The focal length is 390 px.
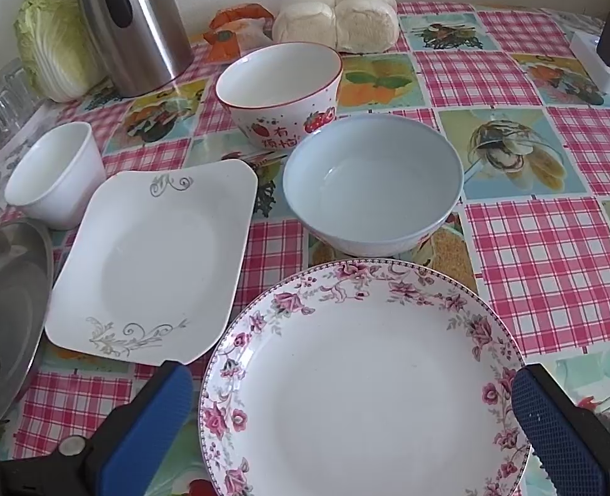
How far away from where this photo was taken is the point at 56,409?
0.237 metres

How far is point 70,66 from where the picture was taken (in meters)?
0.449

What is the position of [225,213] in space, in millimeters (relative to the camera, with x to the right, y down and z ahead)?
(-61, -26, 290)

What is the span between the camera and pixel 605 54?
31.1 centimetres

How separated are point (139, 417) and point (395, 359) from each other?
0.169 metres

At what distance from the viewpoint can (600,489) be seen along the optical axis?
0.047 metres

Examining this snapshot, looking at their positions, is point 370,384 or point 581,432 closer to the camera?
point 581,432

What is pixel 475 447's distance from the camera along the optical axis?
174 mm

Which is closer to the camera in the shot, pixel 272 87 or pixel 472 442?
pixel 472 442

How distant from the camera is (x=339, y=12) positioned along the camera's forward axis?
37.6 centimetres

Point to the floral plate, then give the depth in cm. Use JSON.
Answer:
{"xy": [364, 411], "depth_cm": 20.3}

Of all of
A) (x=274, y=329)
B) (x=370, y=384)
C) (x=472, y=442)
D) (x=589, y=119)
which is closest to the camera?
(x=472, y=442)

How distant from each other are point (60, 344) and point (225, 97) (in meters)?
0.246

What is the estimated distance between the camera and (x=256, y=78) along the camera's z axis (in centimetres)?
35.3

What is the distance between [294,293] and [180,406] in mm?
141

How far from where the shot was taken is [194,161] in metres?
0.360

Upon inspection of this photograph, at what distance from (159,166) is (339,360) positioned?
0.883ft

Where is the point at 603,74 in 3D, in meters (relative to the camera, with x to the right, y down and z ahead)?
(0.348, -0.212, 0.320)
